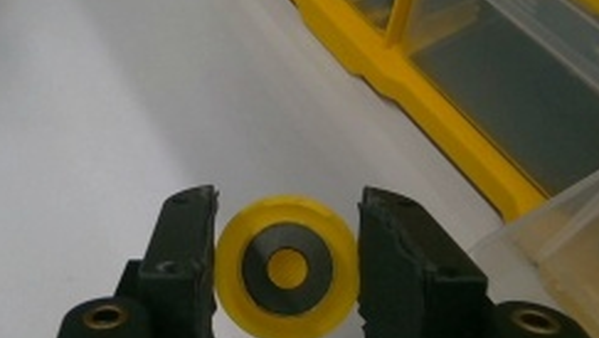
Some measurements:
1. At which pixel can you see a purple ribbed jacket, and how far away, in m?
I don't see a purple ribbed jacket.
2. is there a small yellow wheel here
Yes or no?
yes
